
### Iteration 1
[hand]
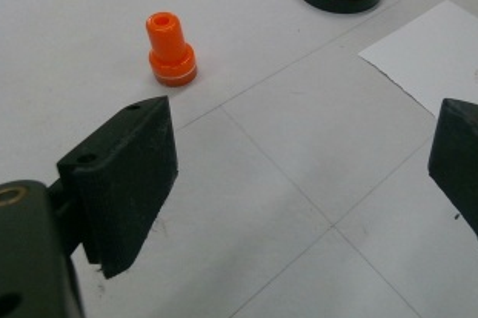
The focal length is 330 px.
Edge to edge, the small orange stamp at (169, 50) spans 0.9 inches.

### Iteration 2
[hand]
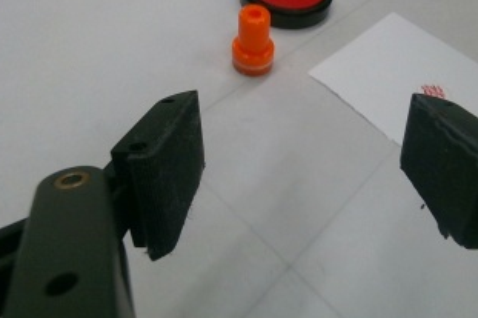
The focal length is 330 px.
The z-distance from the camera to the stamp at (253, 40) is 7.5 inches.
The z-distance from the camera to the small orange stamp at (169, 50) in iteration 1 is 7.1 inches.
